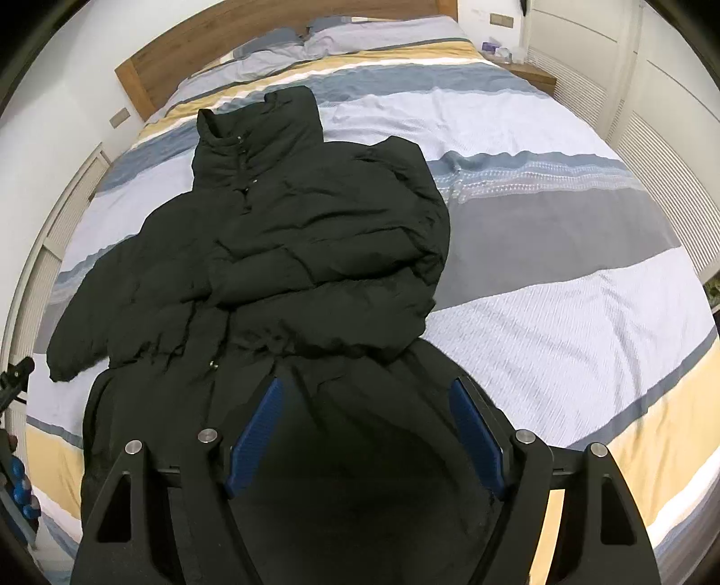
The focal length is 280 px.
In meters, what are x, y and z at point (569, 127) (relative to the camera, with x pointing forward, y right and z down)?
(0.424, 0.493, -0.432)

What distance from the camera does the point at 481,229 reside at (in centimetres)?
31.4

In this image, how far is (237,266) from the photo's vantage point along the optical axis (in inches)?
10.06

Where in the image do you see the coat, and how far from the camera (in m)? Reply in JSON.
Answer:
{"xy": [279, 216], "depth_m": 0.276}

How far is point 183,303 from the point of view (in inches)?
11.03

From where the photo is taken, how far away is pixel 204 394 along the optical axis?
217 mm

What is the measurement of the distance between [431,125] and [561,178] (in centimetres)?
25.6

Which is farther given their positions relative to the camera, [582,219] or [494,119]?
[494,119]

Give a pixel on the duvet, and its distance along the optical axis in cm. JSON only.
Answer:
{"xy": [562, 269], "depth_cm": 27.5}

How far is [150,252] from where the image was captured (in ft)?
1.15

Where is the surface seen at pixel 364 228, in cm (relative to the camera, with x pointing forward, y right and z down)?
(24.1, -0.1, -6.9)

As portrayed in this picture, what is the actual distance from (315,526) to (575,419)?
25.8 cm

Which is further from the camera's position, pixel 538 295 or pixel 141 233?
pixel 141 233

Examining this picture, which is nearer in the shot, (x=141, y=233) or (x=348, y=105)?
(x=141, y=233)

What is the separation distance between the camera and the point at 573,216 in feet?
1.01

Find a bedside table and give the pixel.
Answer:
[531,74]

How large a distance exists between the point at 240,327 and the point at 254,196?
210mm

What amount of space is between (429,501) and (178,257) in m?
0.43

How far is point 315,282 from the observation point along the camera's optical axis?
9.48 inches

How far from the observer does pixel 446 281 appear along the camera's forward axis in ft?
0.95
